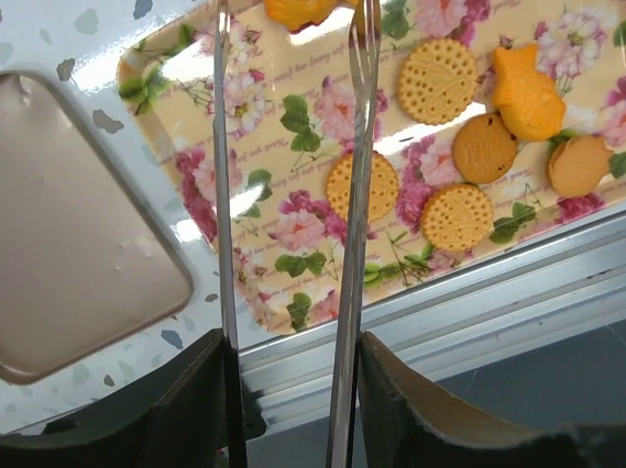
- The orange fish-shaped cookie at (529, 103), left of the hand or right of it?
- Right.
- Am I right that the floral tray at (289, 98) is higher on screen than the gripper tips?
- Yes.
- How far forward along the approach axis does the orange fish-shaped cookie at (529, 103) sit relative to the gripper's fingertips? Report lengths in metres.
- 0.154 metres.
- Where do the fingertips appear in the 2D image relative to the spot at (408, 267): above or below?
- Below.
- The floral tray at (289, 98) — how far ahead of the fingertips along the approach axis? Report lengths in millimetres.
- 173 millimetres.
